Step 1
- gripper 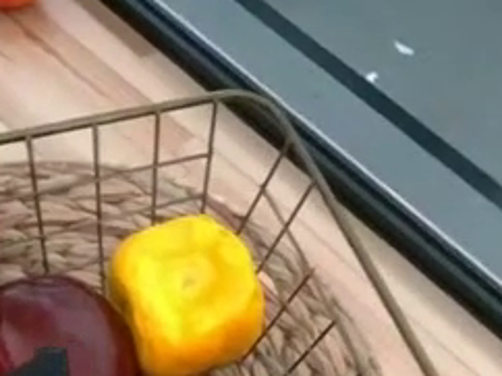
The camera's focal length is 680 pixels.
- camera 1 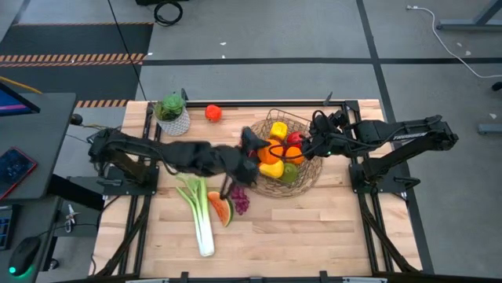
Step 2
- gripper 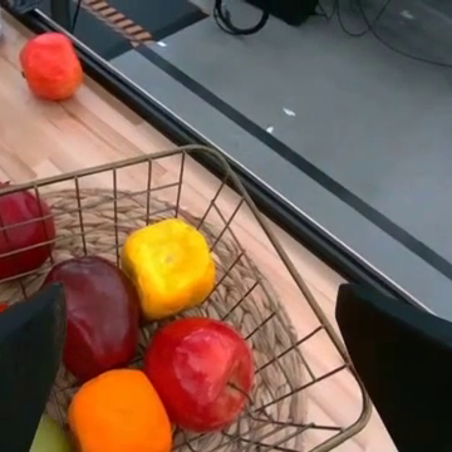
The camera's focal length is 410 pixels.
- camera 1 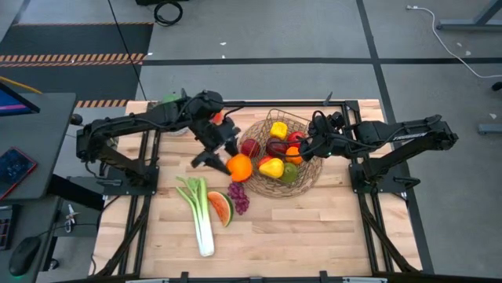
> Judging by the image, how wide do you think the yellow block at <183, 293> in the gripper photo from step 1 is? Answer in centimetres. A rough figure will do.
7
